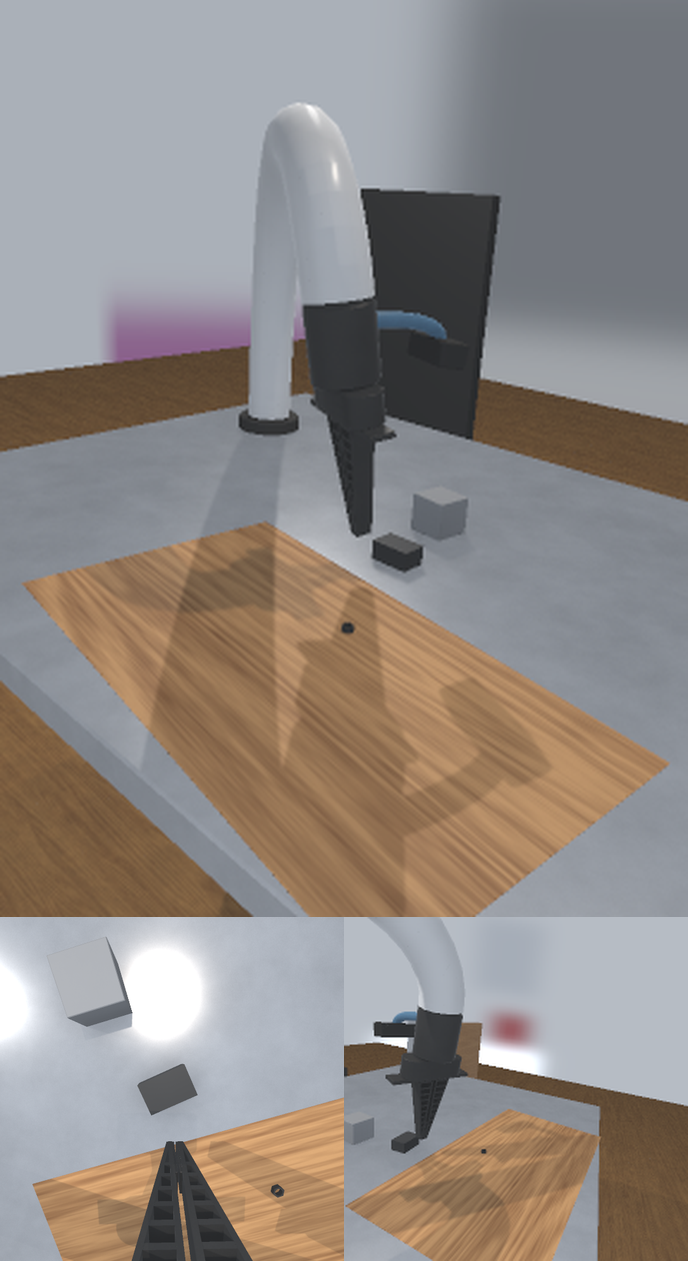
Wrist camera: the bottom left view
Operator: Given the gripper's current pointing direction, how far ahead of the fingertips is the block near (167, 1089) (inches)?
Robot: Something like 1.0 in.
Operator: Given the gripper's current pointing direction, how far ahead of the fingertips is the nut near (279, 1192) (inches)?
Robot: Something like 1.0 in.
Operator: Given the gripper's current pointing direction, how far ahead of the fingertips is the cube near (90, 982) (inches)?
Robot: Something like 0.7 in.
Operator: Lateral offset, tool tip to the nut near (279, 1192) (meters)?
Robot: I'd say 0.103 m right.
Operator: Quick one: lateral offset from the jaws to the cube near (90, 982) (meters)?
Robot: Probably 0.058 m left.
